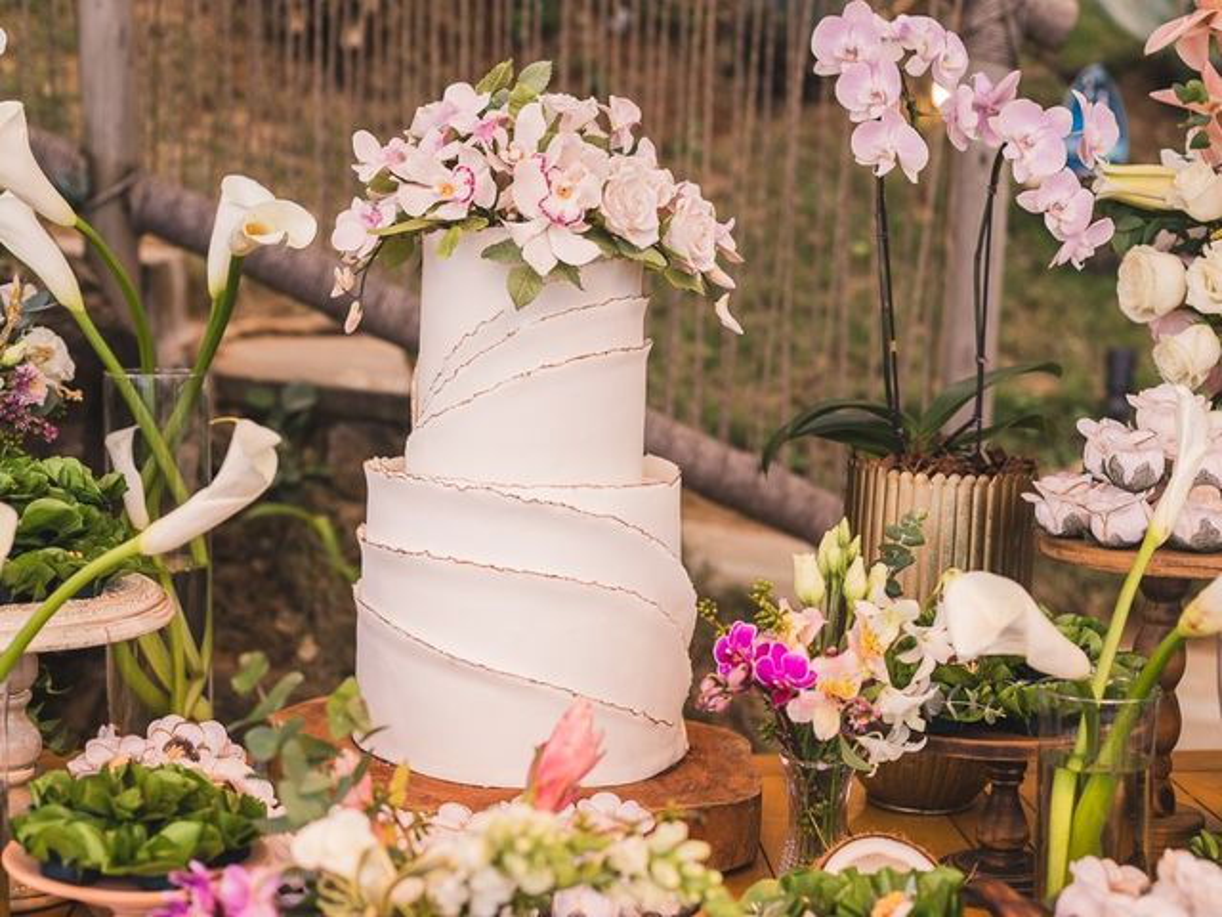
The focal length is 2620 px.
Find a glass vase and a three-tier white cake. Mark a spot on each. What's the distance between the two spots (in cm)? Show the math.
Glass vase: pixel (176, 572), depth: about 187.5 cm
Three-tier white cake: pixel (526, 535), depth: about 172.4 cm
Offset in the image plane: about 25.6 cm
Depth offset = 187.5 - 172.4 = 15.1 cm
Straight-line distance = sqrt(offset in the image plane^2 + depth offset^2) = sqrt(25.6^2 + 15.1^2) = 29.7 cm
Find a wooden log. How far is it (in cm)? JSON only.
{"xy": [400, 325], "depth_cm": 317.1}
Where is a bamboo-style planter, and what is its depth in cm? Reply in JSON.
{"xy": [948, 522], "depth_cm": 189.5}
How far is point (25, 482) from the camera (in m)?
1.74
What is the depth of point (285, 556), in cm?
333.3
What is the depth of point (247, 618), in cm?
332.2
